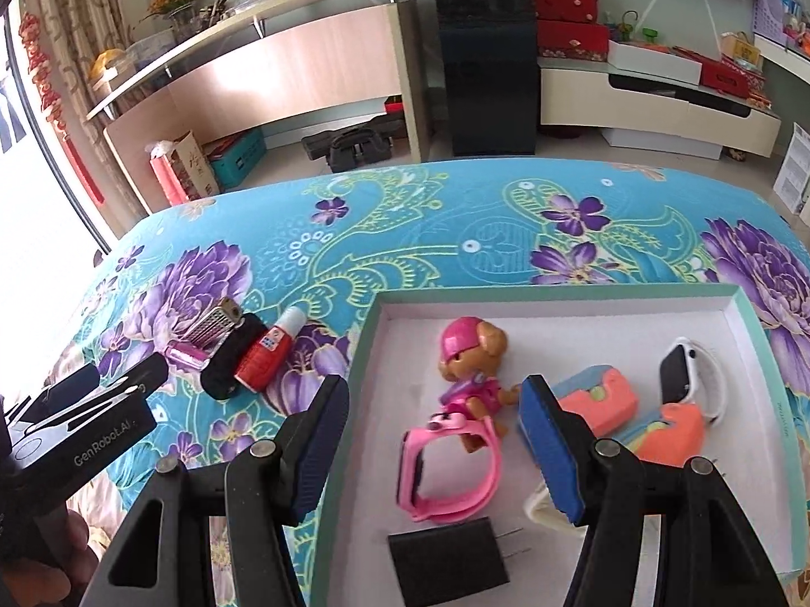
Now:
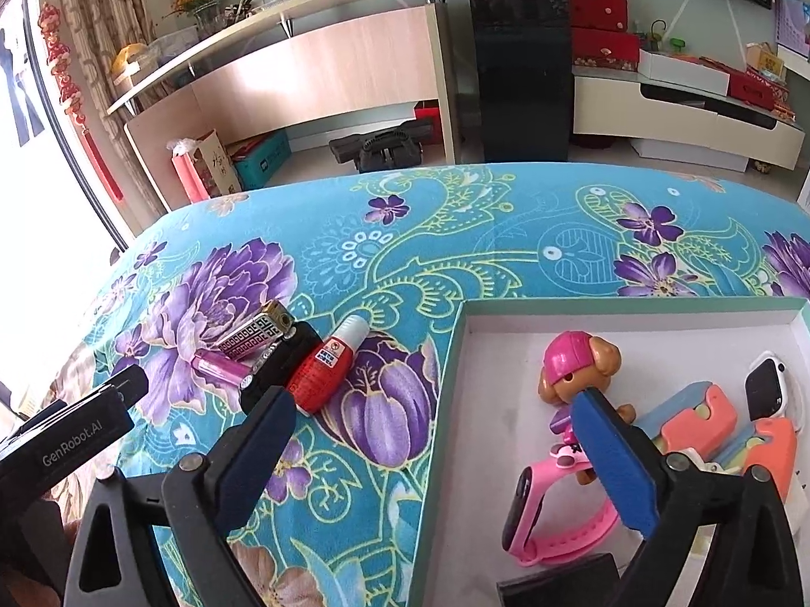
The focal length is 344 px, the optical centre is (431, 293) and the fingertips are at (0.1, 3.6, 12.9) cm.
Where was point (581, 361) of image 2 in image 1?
[468, 342]
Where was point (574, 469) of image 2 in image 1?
[442, 434]
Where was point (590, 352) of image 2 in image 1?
[476, 335]
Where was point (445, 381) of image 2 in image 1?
[354, 361]
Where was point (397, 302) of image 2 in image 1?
[331, 294]
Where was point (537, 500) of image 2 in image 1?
[412, 460]
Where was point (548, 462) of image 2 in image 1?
[421, 426]
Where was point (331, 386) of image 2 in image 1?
[273, 367]
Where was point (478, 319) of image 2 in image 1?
[392, 307]
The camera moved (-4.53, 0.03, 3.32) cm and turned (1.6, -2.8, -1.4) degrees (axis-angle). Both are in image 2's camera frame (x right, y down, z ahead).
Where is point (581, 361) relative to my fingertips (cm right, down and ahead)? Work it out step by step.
Same point in image 1: (468, 342)
Lens distortion: too large to triangulate
Estimated depth ≈ 15.6 cm
Right of the camera ≈ 7.4 cm
Down from the camera ≈ 3.3 cm
From the fingertips = (right, down, depth) - fingertips = (7.4, 3.3, 15.6) - (0.1, 3.6, 12.9) = (7.3, -0.3, 2.7) cm
Would the fingertips close on that exact spot? no
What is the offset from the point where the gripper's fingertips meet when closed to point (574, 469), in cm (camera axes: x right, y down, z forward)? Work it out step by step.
Same point in image 1: (442, 434)
Lens distortion: too large to triangulate
Estimated depth ≈ 11.4 cm
Right of the camera ≈ 5.6 cm
Down from the camera ≈ 6.9 cm
From the fingertips = (right, down, depth) - fingertips = (5.6, 6.9, 11.4) - (0.1, 3.6, 12.9) = (5.5, 3.3, -1.5) cm
Would the fingertips close on that exact spot? no
